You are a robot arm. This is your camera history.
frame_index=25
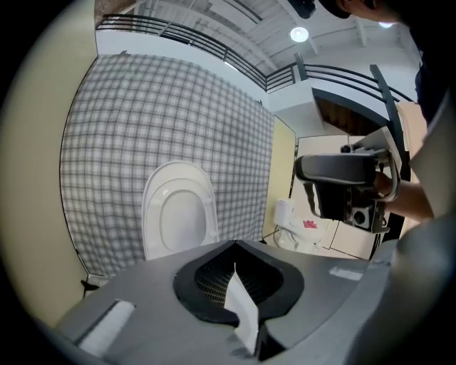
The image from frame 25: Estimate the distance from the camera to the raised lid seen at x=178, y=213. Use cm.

Measured from the camera, the raised lid seen at x=178, y=213 is 48.7 cm away.

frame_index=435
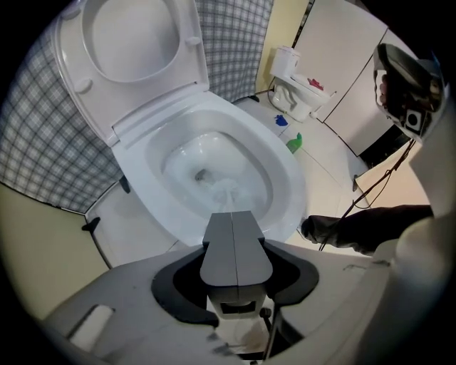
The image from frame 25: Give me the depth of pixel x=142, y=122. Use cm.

The camera is separated from pixel x=142, y=122 by 47.7 cm.

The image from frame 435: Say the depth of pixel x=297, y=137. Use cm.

The scene depth at pixel x=297, y=137 is 59.5 cm.

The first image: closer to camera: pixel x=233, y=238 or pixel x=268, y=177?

Comparing pixel x=233, y=238 with pixel x=268, y=177, the nearer to the camera is pixel x=233, y=238.

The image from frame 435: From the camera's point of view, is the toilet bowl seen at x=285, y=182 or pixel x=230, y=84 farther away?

Out of pixel x=230, y=84 and the toilet bowl seen at x=285, y=182, the one further from the camera is pixel x=230, y=84.

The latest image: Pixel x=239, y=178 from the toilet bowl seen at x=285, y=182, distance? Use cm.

From pixel x=239, y=178 to the toilet bowl seen at x=285, y=182 it is 19.0 cm.

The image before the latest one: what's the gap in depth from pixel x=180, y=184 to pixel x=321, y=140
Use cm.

The range offset of pixel x=321, y=140 beyond pixel x=180, y=184 is 93.7 cm.

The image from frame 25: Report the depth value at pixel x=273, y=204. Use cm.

Pixel x=273, y=204 lies at roughly 145.0 cm from the camera.

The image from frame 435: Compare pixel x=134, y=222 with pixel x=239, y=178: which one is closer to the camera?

Of pixel x=134, y=222 and pixel x=239, y=178, the shallower in depth is pixel x=239, y=178.

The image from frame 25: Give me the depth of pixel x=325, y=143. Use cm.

Along the camera's viewing axis, pixel x=325, y=143 is 134.2 cm out.

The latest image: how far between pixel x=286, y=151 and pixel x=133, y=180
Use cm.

The distance from pixel x=286, y=151 to pixel x=133, y=180 is 35.8 cm.

